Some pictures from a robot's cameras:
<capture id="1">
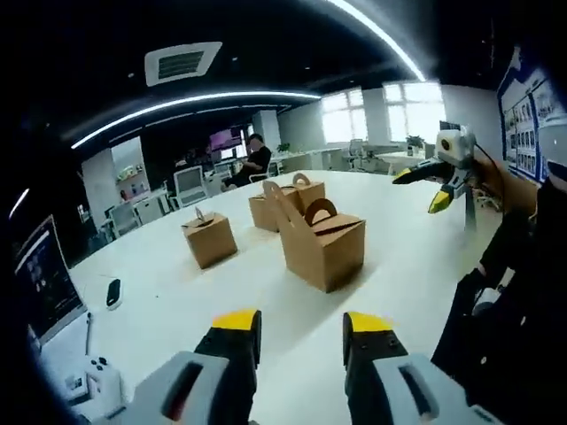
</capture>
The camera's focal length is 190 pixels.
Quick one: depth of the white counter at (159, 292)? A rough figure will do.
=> roughly 11 inches
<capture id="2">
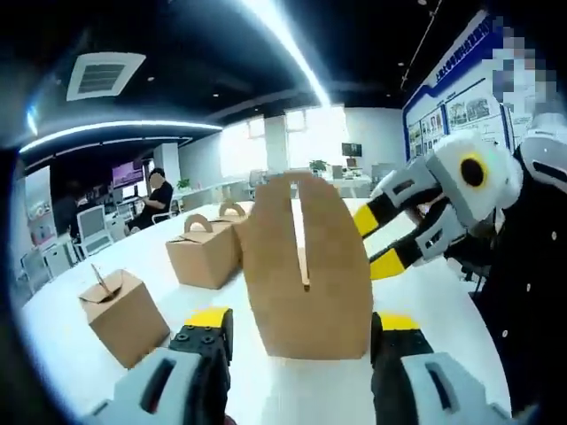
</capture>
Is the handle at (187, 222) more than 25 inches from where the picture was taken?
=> no
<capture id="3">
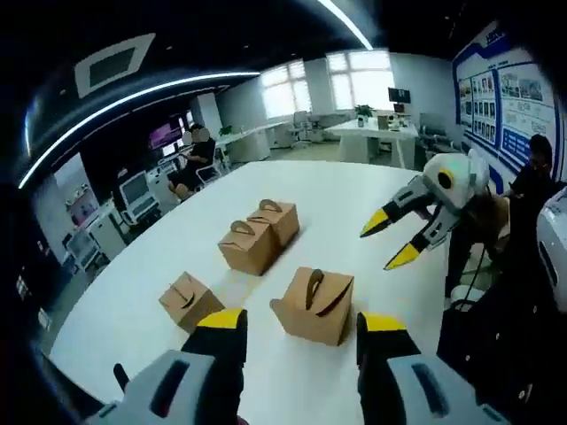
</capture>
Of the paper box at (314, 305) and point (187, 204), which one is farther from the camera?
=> point (187, 204)
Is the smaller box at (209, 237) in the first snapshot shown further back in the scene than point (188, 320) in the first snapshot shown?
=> yes
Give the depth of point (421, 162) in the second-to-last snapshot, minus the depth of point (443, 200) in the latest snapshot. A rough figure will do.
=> -2 inches
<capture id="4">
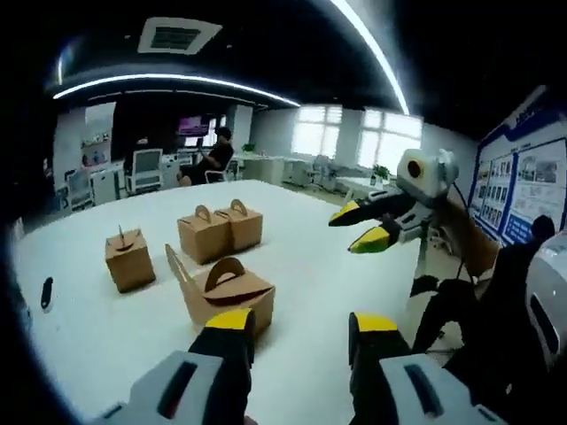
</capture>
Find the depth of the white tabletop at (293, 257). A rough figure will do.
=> roughly 19 inches
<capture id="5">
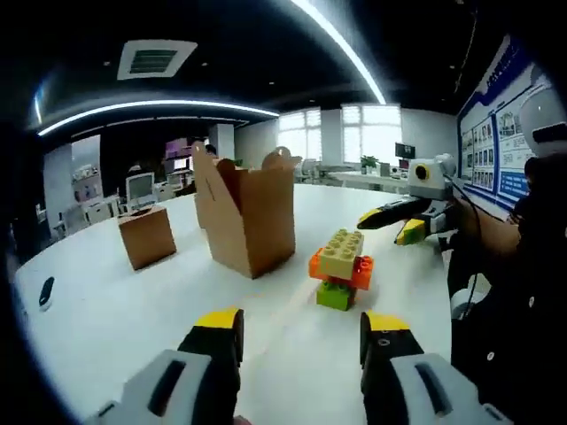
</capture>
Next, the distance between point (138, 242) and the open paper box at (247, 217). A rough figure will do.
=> roughly 8 inches
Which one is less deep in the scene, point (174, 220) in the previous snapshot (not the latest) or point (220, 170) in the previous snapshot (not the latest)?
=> point (174, 220) in the previous snapshot (not the latest)
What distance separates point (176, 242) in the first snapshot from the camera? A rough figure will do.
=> roughly 20 inches
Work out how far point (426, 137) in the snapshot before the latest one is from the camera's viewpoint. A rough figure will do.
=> roughly 126 inches
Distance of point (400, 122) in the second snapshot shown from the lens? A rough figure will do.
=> roughly 137 inches
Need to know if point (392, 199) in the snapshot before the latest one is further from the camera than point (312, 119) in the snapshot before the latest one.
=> no
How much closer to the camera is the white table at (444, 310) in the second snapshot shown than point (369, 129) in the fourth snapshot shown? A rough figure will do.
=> 151 inches
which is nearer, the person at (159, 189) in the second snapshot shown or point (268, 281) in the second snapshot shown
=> point (268, 281) in the second snapshot shown
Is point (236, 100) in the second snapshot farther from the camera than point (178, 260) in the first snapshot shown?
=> yes
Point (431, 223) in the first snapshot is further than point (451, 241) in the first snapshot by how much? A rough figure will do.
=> roughly 3 inches
